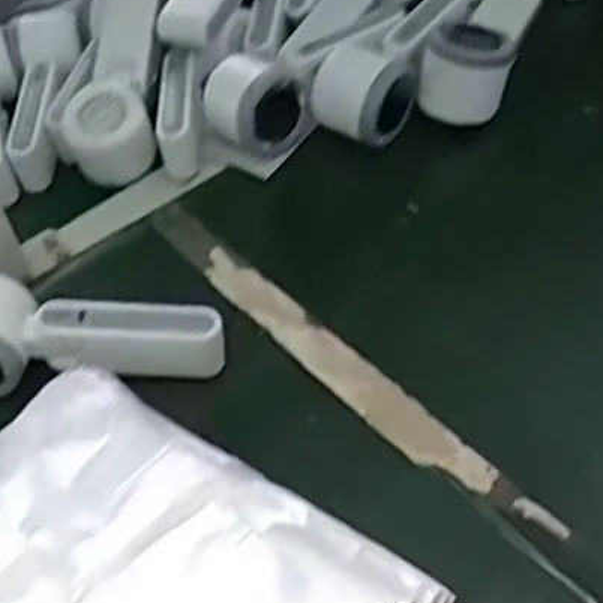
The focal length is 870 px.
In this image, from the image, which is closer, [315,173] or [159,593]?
[159,593]

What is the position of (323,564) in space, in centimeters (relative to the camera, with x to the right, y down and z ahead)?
(1.0, 11.7, 38.5)

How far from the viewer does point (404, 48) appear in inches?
24.30

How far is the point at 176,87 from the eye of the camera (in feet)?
2.04

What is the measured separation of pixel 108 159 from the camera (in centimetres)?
60.6

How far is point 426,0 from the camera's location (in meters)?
0.69

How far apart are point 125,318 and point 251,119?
17.8cm

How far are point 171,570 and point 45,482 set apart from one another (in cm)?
8.2

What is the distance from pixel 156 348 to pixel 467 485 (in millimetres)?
182

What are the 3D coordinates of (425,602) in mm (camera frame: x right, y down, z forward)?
(53, 129, 372)

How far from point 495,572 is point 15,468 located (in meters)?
0.24

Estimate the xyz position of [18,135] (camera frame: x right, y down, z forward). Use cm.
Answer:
(-20.1, -11.8, 61.8)

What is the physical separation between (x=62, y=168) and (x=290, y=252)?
0.655 ft

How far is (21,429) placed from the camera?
0.44 m

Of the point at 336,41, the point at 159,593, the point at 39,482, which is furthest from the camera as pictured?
the point at 336,41

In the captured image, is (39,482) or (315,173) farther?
(315,173)

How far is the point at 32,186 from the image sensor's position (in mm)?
623

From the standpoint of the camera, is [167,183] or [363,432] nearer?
[363,432]

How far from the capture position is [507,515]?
437 mm

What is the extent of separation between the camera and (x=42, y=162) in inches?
24.47

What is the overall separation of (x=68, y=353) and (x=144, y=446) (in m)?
0.09

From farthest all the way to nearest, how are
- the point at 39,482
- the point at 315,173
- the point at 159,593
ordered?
the point at 315,173 > the point at 39,482 > the point at 159,593

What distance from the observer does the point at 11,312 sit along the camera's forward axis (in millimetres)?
482
